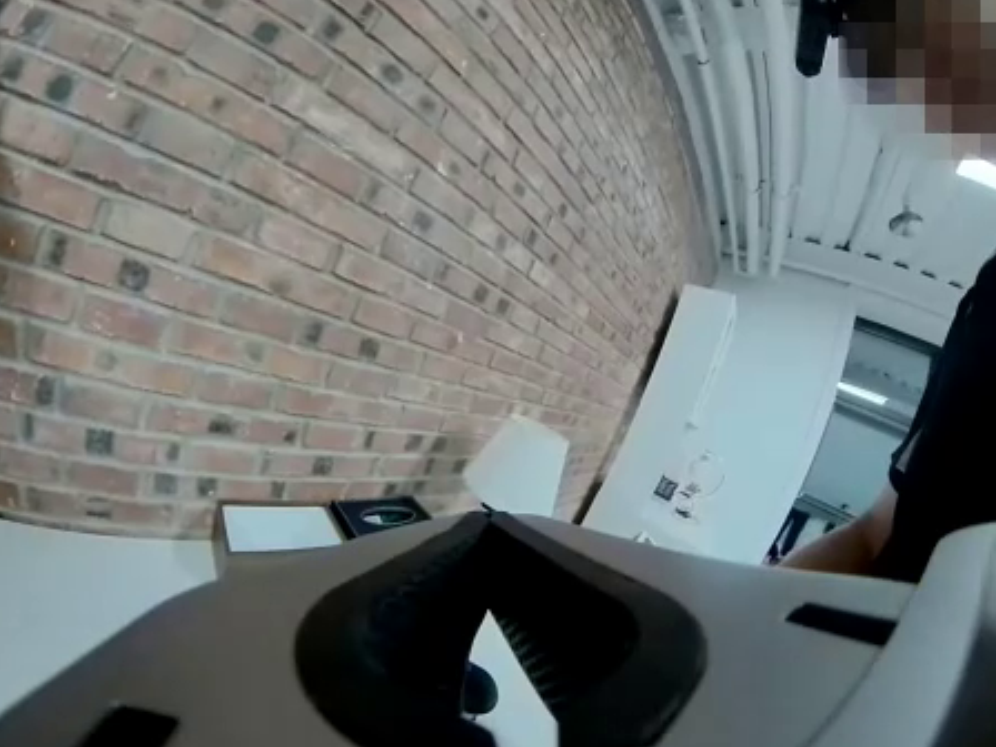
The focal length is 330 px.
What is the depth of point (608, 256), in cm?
105.9
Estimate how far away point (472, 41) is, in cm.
50.0
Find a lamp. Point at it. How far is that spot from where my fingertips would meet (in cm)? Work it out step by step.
Where the fingertips would meet: pixel (507, 495), depth ≈ 11.0 cm
Lamp: pixel (514, 474), depth ≈ 65.7 cm
Forward = object depth - fingertip depth = 65.7 - 11.0 = 54.7 cm
Right of the fingertips ≈ 5.5 cm
Down from the fingertips ≈ 22.0 cm
Total distance = √(forward² + right² + down²) = √(54.7² + 5.5² + 22.0²) = 59.2 cm
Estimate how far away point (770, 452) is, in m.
1.903
